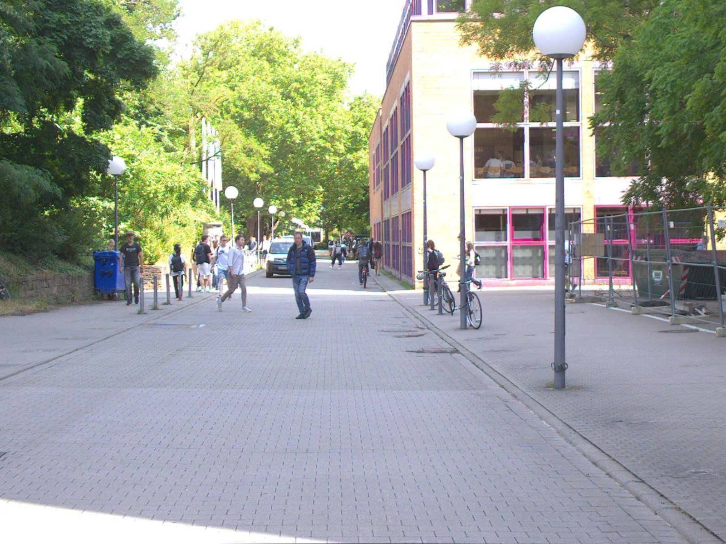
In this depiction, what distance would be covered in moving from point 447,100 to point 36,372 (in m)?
36.2

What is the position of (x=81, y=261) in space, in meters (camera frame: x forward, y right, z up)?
(41.16, -7.45, 0.28)

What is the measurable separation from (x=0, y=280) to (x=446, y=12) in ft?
81.4

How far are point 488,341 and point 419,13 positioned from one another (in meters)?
40.7

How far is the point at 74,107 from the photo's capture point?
42462mm

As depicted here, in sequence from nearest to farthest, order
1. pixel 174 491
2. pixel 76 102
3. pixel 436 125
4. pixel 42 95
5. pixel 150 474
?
pixel 174 491, pixel 150 474, pixel 42 95, pixel 76 102, pixel 436 125

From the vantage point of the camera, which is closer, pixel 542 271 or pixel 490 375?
pixel 490 375

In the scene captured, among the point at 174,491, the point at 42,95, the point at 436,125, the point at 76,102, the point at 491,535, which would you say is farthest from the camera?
the point at 436,125

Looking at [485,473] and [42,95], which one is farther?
[42,95]

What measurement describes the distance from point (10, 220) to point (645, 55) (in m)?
15.7

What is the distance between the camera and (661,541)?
8037 mm

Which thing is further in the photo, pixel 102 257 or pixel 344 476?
pixel 102 257

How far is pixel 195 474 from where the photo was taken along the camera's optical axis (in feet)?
33.8

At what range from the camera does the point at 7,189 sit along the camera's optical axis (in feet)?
115

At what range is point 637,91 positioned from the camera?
98.6 feet

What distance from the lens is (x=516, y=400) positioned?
606 inches

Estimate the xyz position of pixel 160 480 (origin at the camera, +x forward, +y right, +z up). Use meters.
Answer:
(10.11, -1.32, -1.35)

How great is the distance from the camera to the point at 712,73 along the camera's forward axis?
2605 centimetres

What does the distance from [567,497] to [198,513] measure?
2.27m

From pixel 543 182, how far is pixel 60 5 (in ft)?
70.5

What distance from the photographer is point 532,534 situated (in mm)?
8284

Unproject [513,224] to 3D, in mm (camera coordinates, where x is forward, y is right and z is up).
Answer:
(63105, 6097, 1931)

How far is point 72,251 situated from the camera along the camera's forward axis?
42.0 metres
